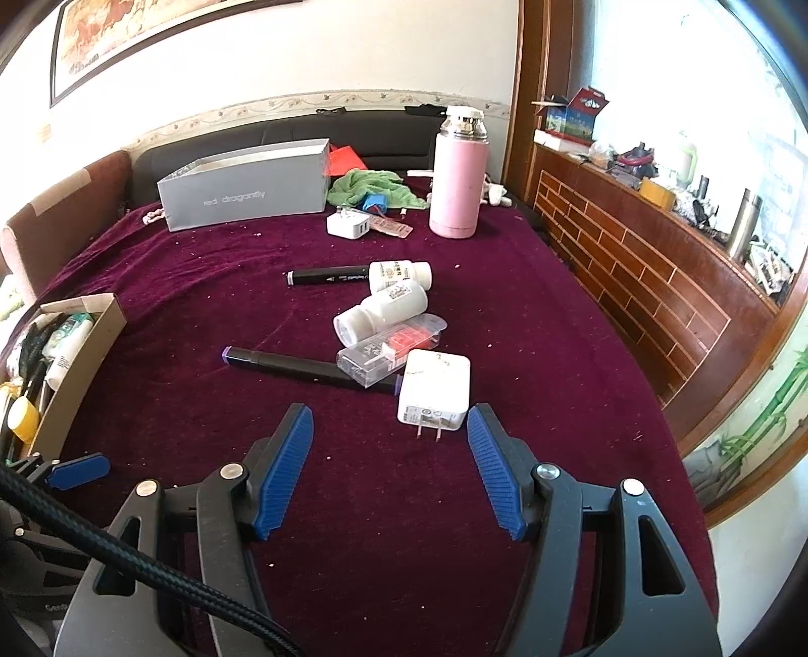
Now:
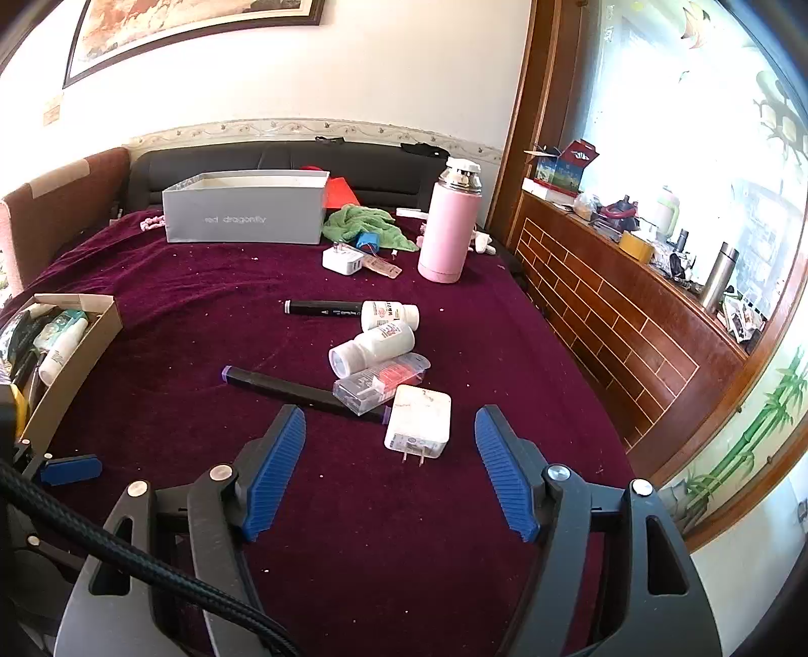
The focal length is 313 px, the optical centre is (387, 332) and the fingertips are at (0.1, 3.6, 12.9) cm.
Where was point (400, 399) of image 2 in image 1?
[412, 365]
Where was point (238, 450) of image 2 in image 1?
[247, 445]
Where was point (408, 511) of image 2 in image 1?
[425, 493]
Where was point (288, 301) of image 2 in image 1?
[291, 272]
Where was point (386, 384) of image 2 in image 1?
[397, 350]
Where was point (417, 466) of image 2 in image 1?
[434, 440]
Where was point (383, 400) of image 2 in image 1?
[393, 368]
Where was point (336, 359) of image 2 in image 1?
[341, 328]
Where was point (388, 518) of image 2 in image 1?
[403, 502]
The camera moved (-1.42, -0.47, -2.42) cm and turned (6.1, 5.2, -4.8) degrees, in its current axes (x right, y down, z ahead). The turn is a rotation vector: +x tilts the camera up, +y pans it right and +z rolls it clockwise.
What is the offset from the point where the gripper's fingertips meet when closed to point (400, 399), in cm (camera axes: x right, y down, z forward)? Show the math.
In image 1: (412, 365)
Lens distortion: small
Without the rotation = (412, 365) rotated by (-6.1, -5.2, 4.8) degrees = (379, 400)
Shift in x = 379 - 400 = -21 px
Pixels from centre = 379 - 387 = -8 px
Depth = (focal length * move right - pixels from centre * move ahead) / shift = (313 * (-1.42) - (-8) * (-2.42)) / (-21) = (-444.46 - 19.36) / (-21) = -463.82 / (-21) = 22.1 cm
Right of the camera = (x - centre x) * depth / focal length = (400 - 387) * 22.1 / 313 = 0.9 cm
Down from the camera = (y - centre y) * depth / focal length = (399 - 332) * 22.1 / 313 = 4.7 cm
Offset = (right, down, depth) - fingertips = (0.9, 4.7, 22.1) - (0.1, 3.6, 12.9) = (0.8, 1.1, 9.2) cm
Between the fingers? no
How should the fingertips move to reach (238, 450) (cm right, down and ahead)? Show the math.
In image 1: (247, 445)
Lens distortion: large, but it mostly cancels out here
Without the rotation = (247, 445) rotated by (-6.1, -5.2, 4.8) degrees = (192, 476)
Shift in x = 192 - 238 = -46 px
Pixels from centre = 192 - 387 = -195 px
Depth = (focal length * move right - pixels from centre * move ahead) / shift = (313 * (-1.42) - (-195) * (-2.42)) / (-46) = (-444.46 - 471.9) / (-46) = -916.36 / (-46) = 19.9 cm
Right of the camera ≈ -11.0 cm
Down from the camera ≈ 8.6 cm
Offset = (right, down, depth) - fingertips = (-11.0, 8.6, 19.9) - (0.1, 3.6, 12.9) = (-11.1, 5.0, 7.0) cm
Between the fingers? no
